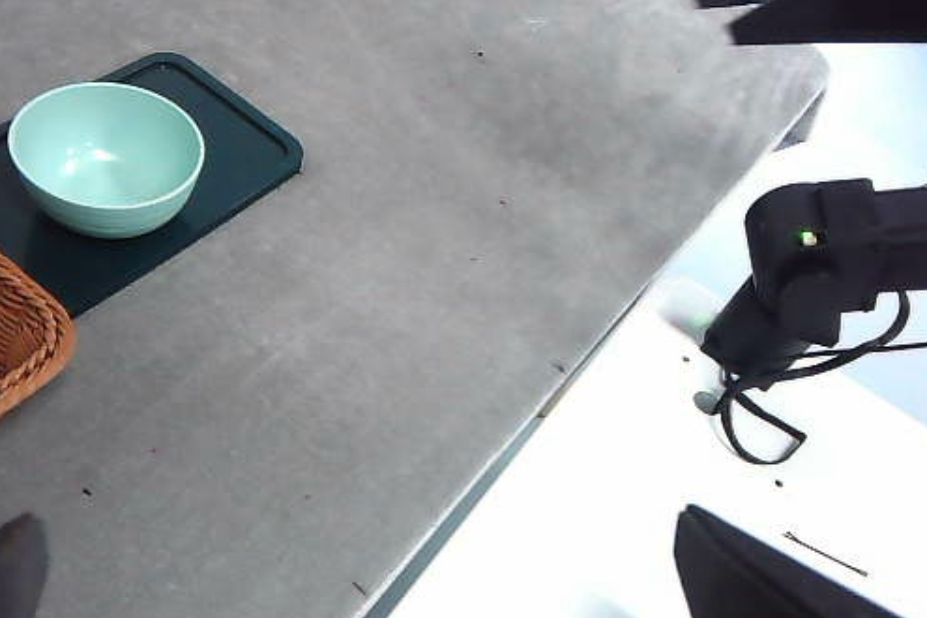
Prompt: To pick up the mint-green bowl, how wide is it across?
Response: 12.0 centimeters

Prompt: How far away from the viewer does the black arm mount sit?
Response: 50.9 centimeters

Prompt: Find the depth of the dark rectangular plate.
Response: 64.7 centimeters

